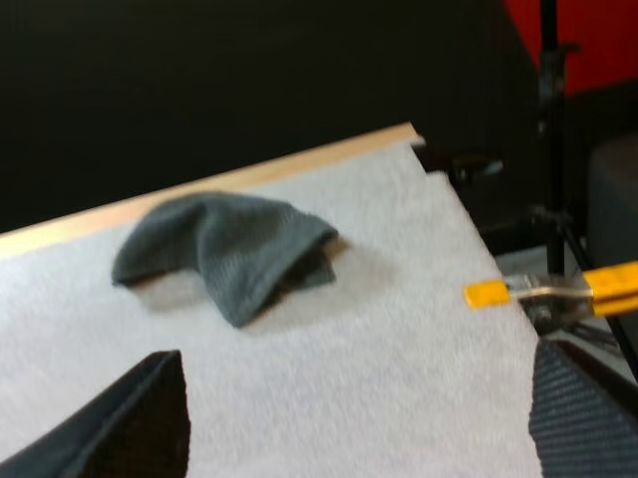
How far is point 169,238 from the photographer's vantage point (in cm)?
59.6

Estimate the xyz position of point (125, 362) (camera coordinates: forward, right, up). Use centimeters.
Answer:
(54.2, -17.8, -10.2)

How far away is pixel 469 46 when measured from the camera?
997mm

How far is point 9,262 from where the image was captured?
2.421 feet

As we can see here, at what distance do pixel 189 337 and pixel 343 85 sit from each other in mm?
623

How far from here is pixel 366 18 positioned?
94.9 cm

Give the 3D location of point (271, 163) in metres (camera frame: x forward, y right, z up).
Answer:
(0.776, -0.070, 0.109)

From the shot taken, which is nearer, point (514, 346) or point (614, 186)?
point (514, 346)

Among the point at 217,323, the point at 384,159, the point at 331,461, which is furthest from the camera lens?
the point at 384,159

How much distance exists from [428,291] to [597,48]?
870 mm

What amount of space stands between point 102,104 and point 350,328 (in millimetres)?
715

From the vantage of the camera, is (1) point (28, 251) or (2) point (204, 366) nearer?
(2) point (204, 366)

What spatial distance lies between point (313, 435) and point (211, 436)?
0.075 meters

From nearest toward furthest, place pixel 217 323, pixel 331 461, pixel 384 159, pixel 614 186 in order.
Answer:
pixel 331 461
pixel 217 323
pixel 384 159
pixel 614 186

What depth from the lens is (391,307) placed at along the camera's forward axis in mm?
487

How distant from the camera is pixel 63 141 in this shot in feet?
3.409

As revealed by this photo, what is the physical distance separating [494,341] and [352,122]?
680mm

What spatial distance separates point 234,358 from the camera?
1.591ft

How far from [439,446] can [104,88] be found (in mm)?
828

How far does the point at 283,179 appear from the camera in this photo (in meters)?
0.709

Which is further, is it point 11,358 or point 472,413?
point 11,358

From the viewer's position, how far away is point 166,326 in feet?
1.807

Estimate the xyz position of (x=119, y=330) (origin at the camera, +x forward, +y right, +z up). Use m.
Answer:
(0.582, -0.198, -0.078)
